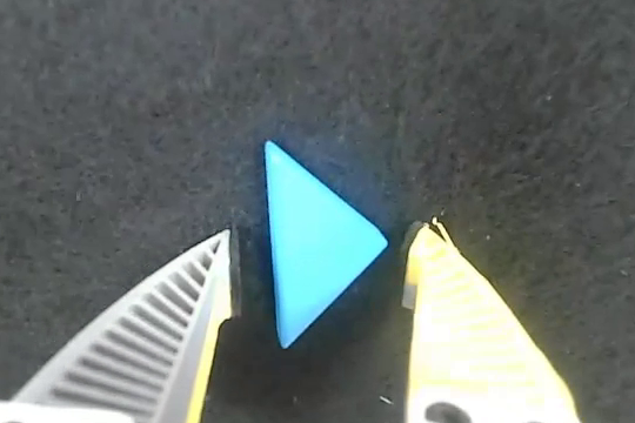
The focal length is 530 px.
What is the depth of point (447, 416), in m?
0.07
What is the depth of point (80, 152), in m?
0.10
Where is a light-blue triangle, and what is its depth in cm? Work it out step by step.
Location: (323, 242)
Opposite edges: (272, 244), (383, 236)
Size in the image = sqrt((383 - 272)^2 + (244 - 236)^2) = 111 px
Physical size: about 2.4 cm
Depth = focal length * physical size / size in the image = 530 * 2.4 / 111 = 11.5 cm
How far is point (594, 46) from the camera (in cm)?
10.6
